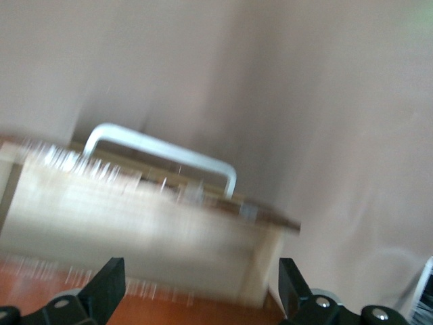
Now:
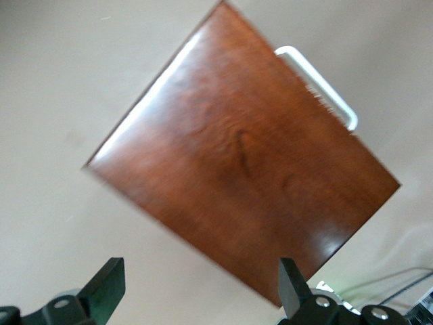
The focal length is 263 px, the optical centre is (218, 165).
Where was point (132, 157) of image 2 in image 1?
out of view
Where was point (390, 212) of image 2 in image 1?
[328, 260]
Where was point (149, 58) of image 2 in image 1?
out of view
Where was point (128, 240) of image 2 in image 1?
out of view
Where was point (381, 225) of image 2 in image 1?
[325, 276]
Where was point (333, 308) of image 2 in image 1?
on the gripper
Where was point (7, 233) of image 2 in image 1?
out of view
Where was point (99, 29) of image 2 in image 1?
out of view
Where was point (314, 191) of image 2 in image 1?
out of view
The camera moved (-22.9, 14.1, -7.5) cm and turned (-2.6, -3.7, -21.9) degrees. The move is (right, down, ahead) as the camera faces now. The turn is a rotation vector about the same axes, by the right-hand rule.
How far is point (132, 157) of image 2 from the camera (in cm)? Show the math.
Same point in image 1: out of view, so can't triangulate
Depth ≈ 31.6 cm
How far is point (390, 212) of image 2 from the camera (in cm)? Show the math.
Same point in image 1: (328, 260)
Lens distortion: small
With the camera's turn undone = (328, 260) rotated by (2.6, 3.7, 21.9) degrees = (304, 286)
Disparity in x = 304 - 390 = -86 px
Pixels from centre = 304 - 218 = 86 px
Depth = (focal length * move right - pixels from centre * move ahead) / disparity = (263 * (-22.9) - 86 * (-7.5)) / (-86) = (-6022.7 - (-645)) / (-86) = -5377.7 / (-86) = 62.5 cm
